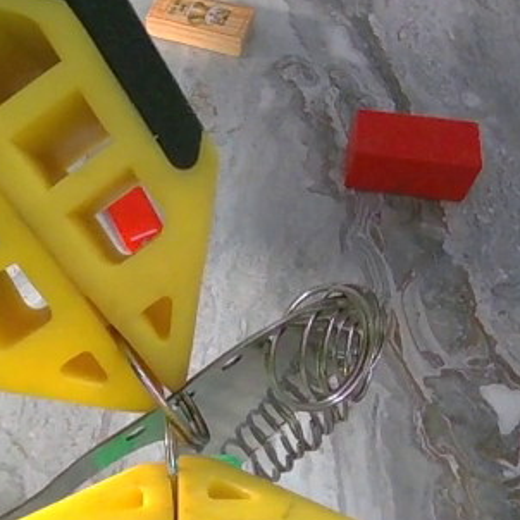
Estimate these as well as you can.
A caption banner slides in from one edge of the photo. From which edge, bottom or top, must it come to cover the red block at [419, 155] before the small wooden block at [186, 18]?
a. top
b. bottom
b
Quick one: tapping the small wooden block at [186, 18] to move it farther from the red block at [419, 155]. right or left side, as seen in the image?
a. right
b. left
a
In the camera image, the small wooden block at [186, 18] is absent from which side of the red block at [419, 155]: left or right?
a. right
b. left
a
